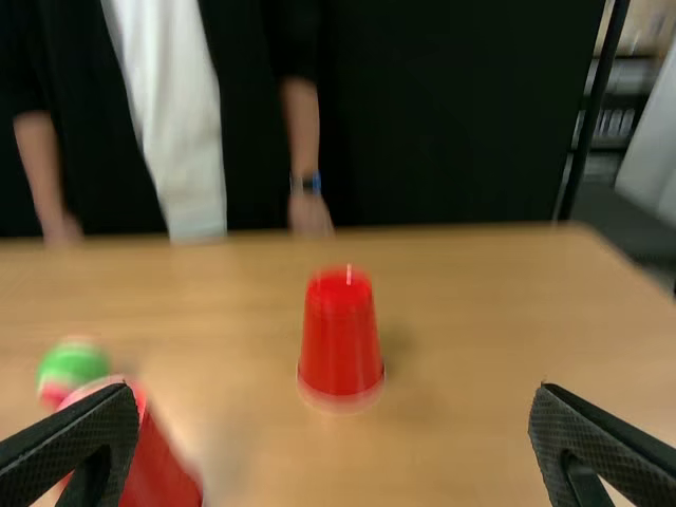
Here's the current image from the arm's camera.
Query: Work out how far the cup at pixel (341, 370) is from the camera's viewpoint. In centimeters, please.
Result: 39.9 centimeters
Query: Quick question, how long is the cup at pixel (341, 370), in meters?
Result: 0.138 meters
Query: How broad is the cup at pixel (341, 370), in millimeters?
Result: 73 millimeters
